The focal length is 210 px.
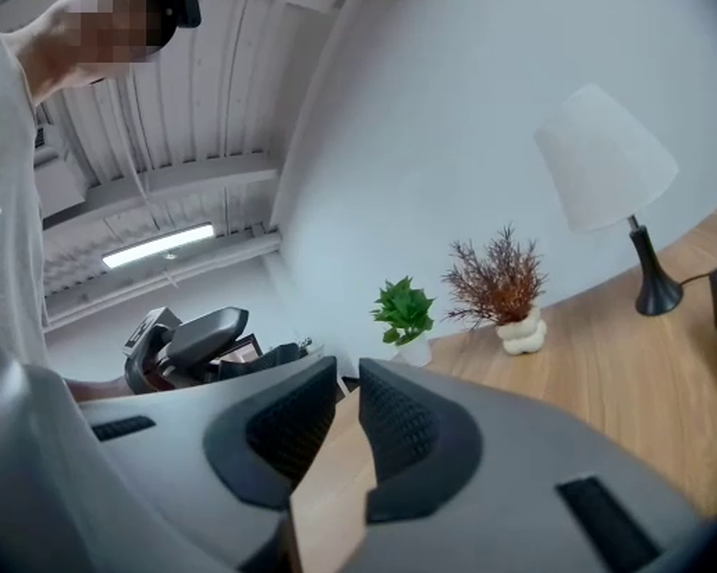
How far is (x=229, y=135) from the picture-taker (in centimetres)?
149.9

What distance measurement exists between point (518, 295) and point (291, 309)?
323.1cm

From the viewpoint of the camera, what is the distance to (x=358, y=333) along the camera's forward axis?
2232 millimetres

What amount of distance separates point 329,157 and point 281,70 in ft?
3.052

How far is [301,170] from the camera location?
1.854 metres

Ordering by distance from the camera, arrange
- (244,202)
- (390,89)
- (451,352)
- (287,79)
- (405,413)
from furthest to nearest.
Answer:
(244,202)
(287,79)
(390,89)
(451,352)
(405,413)

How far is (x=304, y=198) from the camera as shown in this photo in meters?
2.008

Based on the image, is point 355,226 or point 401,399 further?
point 355,226

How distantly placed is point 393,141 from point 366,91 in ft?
1.323

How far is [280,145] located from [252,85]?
66.1 centimetres

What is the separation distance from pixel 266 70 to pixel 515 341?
2.266 m

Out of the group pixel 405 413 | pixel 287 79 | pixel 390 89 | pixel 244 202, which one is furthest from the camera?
pixel 244 202

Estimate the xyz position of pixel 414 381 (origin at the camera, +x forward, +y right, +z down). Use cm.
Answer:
(8.5, 2.3, 4.0)

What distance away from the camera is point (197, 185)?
5.045ft

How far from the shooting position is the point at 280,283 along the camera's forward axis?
10.584ft

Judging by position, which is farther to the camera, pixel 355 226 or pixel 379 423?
pixel 355 226

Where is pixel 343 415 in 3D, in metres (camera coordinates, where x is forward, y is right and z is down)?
(0.603, -0.042, 0.395)

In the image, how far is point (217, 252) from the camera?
2696 mm

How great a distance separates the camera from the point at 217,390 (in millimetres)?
63

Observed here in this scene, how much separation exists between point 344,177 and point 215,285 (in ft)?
9.225

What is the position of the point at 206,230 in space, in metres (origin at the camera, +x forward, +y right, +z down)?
(1.836, -1.603, -0.558)

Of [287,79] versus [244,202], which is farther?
[244,202]

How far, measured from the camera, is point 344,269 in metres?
1.949
